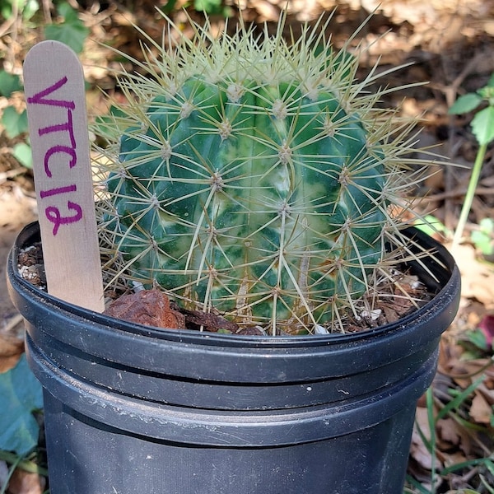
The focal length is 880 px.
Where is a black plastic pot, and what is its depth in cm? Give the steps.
Pixel: (228, 401)
Opposite edges: (47, 401), (426, 388)
Apparent span = √((426 − 47)² + (401 − 388)²) = 379 px
Real span ≈ 12.3 cm
Distance = focal length × real span ÷ apparent span = 880 × 12.3 ÷ 379 = 28.6 cm
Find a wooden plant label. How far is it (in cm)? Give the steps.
Pixel: (63, 174)
Opposite edges: (48, 40), (78, 305)
Apparent span = √((78 − 48)² + (305 − 40)²) = 267 px
Real span ≈ 8.8 cm
Distance = focal length × real span ÷ apparent span = 880 × 8.8 ÷ 267 = 29.0 cm
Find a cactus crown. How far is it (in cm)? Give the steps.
Pixel: (255, 177)
Opposite edges: (119, 81), (384, 271)
Apparent span = √((384 − 119)² + (271 − 81)²) = 326 px
Real span ≈ 11.4 cm
Distance = focal length × real span ÷ apparent span = 880 × 11.4 ÷ 326 = 30.8 cm
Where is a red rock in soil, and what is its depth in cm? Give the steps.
Pixel: (146, 309)
Opposite edges: (111, 303), (184, 317)
Apparent span = √((184 − 111)² + (317 − 303)²) = 74 px
Real span ≈ 2.5 cm
Distance = focal length × real span ÷ apparent span = 880 × 2.5 ÷ 74 = 29.7 cm
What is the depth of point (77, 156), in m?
0.287
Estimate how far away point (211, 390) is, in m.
0.273
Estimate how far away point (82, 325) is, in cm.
27.5
